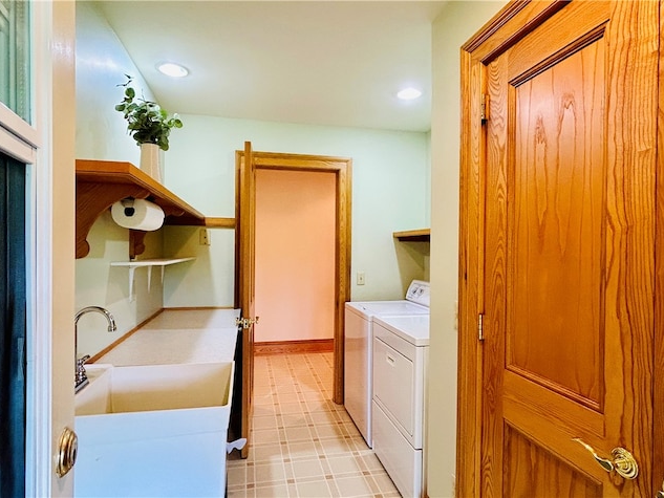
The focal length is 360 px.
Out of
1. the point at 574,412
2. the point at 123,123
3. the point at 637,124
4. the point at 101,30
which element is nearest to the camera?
the point at 637,124

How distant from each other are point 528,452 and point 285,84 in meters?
2.18

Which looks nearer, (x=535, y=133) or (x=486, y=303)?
(x=535, y=133)

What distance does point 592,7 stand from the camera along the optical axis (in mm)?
901

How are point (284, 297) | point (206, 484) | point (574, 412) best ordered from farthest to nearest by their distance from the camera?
point (284, 297) → point (206, 484) → point (574, 412)

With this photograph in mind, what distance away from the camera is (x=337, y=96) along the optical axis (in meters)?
2.43

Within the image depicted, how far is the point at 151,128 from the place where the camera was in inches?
67.4

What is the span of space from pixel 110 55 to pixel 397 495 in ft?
8.55

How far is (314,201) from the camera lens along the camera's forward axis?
4562 millimetres

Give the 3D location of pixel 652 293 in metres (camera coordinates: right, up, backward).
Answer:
(0.68, -0.09, -0.77)

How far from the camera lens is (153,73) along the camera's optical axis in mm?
2089

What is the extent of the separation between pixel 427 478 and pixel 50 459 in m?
1.59

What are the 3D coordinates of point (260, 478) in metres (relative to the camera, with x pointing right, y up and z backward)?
(-0.41, -1.31, -2.06)

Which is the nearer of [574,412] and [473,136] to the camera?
[574,412]

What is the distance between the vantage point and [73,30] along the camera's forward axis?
69 cm

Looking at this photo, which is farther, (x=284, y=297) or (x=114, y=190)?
(x=284, y=297)

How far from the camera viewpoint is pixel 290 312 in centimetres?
456

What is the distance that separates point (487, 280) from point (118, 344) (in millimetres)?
1664

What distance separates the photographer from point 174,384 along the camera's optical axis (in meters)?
1.41

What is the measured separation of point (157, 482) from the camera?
1.08m

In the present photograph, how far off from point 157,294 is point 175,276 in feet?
0.71

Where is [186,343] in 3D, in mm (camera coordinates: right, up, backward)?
(-710, -460, -1762)

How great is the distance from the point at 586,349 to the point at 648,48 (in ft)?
2.30
